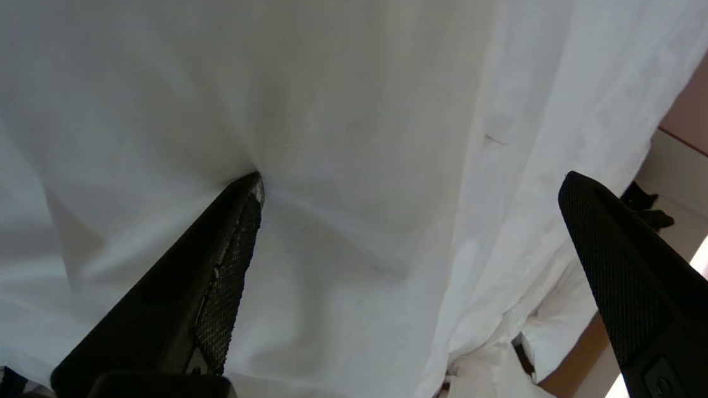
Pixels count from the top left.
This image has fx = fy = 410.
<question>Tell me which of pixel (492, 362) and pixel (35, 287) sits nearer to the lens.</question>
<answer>Pixel (35, 287) is nearer the lens.</answer>
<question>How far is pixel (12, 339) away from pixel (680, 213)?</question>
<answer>It comes to 1.64 m.</answer>
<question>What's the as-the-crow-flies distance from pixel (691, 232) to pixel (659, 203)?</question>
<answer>~0.13 m</answer>
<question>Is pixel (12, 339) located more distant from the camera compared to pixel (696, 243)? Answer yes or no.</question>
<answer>no</answer>
